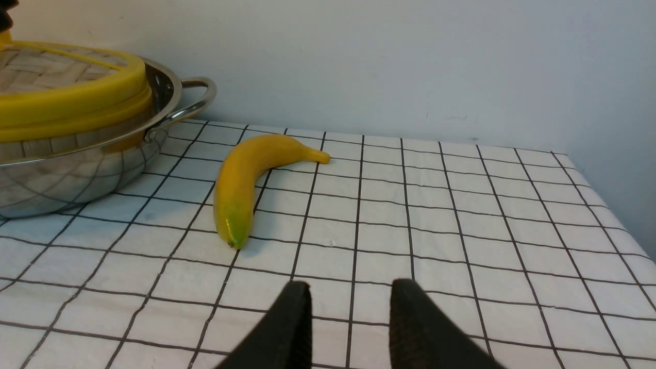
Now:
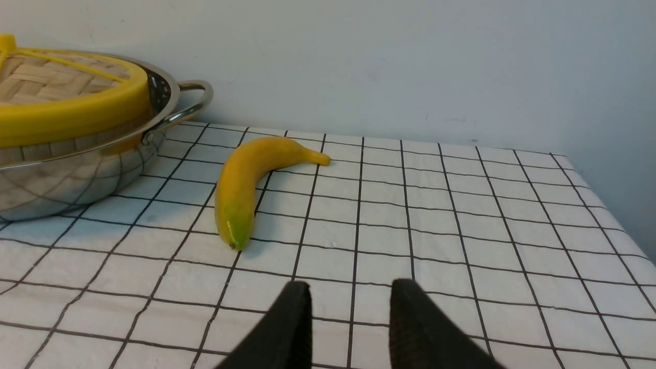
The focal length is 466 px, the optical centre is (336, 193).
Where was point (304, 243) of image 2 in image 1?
[303, 241]
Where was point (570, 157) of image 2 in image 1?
[571, 156]
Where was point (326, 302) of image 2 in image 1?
[326, 301]
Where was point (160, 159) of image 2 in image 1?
[160, 157]
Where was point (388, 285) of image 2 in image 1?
[388, 284]
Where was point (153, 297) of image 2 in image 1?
[151, 295]
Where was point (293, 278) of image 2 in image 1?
[292, 277]
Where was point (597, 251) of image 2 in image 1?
[598, 250]
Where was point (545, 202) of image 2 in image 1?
[546, 201]
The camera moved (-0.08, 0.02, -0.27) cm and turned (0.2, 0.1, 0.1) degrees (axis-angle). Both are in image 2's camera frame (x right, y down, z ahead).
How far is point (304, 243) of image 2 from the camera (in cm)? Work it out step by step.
In image 1: (303, 241)
Lens distortion: small
Without the rotation = (303, 241) rotated by (-0.2, -0.1, -0.1) degrees = (302, 243)
Disparity in x = 302 - 304 = -2 px, too small to triangulate
Depth ≈ 40.7 cm
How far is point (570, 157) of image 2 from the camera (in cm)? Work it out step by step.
In image 1: (571, 156)
Lens distortion: small
Without the rotation = (571, 156) rotated by (-0.2, -0.1, -0.1) degrees = (570, 157)
Disparity in x = 570 - 570 = 0 px, too small to triangulate
Depth ≈ 61.1 cm
